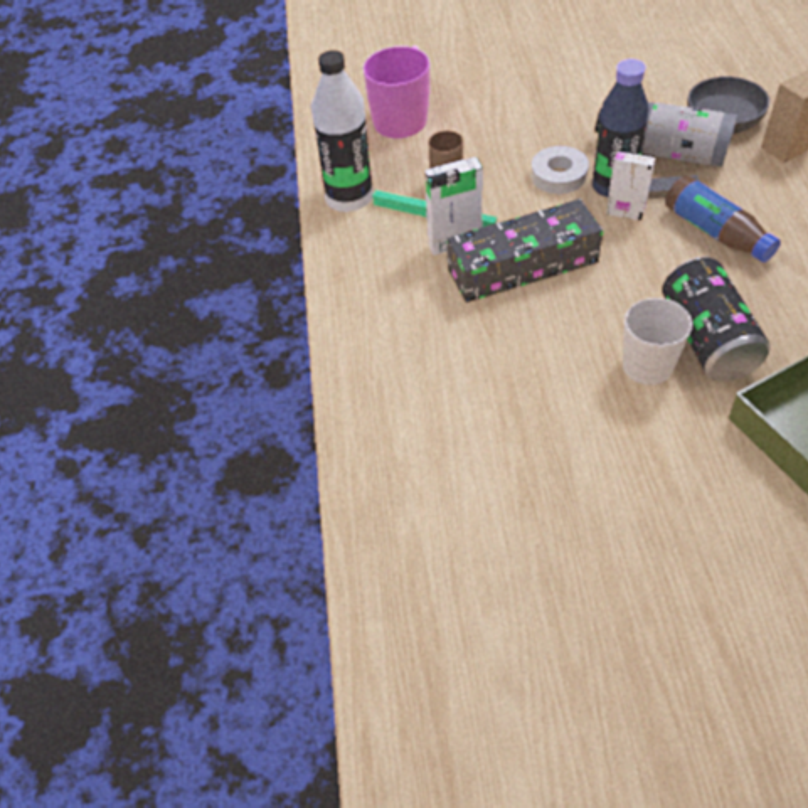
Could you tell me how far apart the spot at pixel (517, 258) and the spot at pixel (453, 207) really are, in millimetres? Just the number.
98

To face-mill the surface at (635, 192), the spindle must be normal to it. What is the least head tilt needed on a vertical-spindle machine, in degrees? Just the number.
90

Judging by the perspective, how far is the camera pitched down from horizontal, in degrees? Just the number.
53

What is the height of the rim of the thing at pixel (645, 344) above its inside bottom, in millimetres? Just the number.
64

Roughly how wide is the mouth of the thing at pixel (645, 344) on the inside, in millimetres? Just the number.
61

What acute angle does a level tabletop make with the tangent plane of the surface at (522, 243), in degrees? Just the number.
1

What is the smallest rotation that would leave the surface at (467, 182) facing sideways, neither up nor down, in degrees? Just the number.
0

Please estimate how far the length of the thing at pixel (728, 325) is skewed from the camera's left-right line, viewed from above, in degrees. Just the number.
78

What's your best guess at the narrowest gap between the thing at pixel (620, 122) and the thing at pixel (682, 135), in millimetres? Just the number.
20

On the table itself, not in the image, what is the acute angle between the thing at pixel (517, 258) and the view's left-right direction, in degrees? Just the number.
19

